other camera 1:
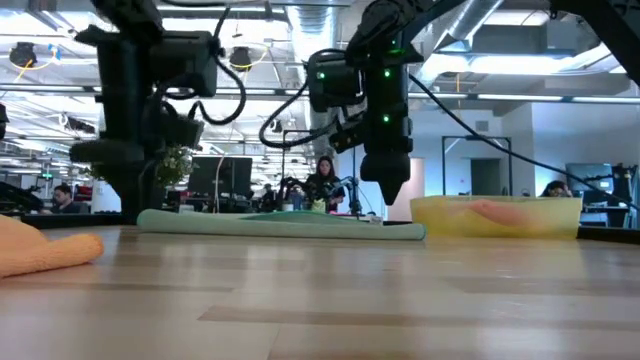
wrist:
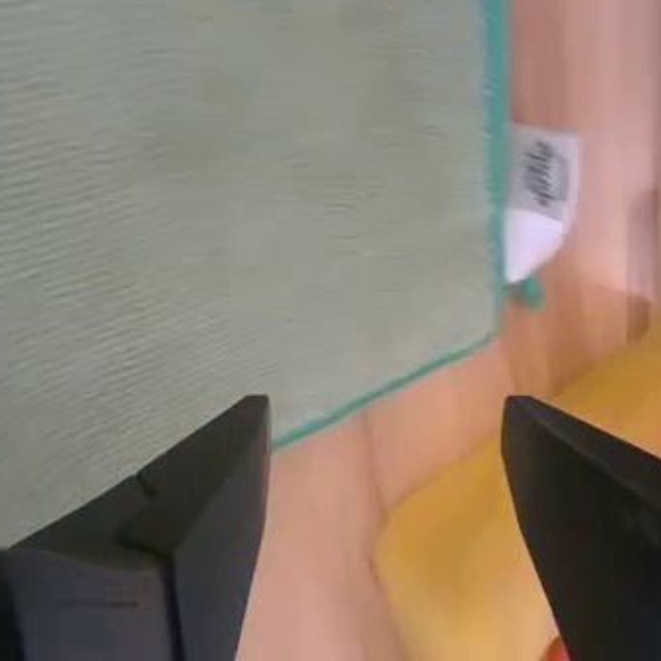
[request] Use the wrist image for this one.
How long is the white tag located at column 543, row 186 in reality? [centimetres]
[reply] About 4.3 cm, I think.
